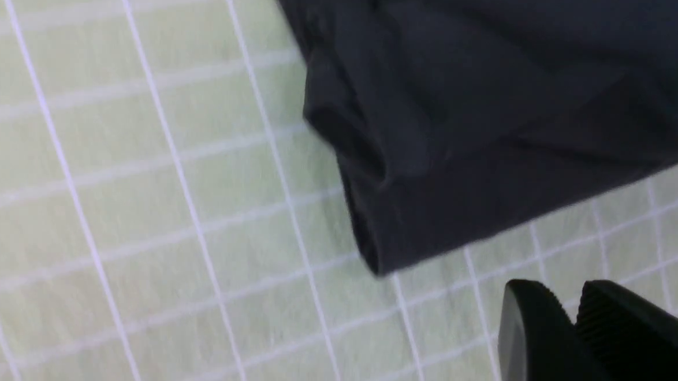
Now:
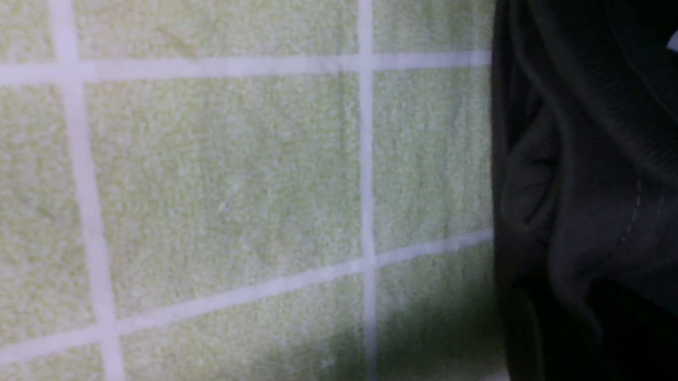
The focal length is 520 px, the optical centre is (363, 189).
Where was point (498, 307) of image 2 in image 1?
on the gripper
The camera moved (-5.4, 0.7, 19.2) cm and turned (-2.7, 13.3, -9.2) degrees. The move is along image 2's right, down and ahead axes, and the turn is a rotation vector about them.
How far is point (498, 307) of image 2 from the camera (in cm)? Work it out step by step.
Same point in image 1: it moves with the camera, so can't triangulate
Depth by eye ≈ 10.1 cm
